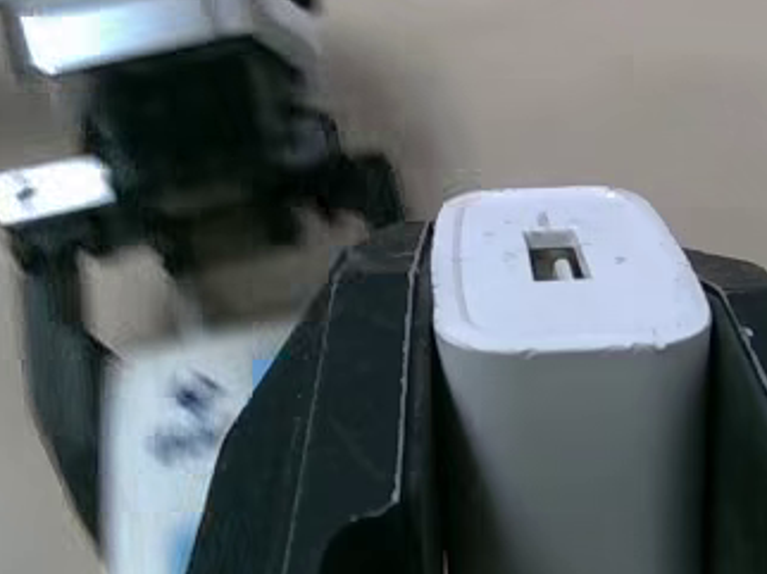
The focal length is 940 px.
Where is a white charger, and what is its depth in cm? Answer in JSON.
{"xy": [568, 298], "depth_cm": 7.4}
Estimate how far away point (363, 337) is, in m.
0.07
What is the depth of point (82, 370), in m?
0.20
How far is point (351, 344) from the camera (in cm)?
7.1
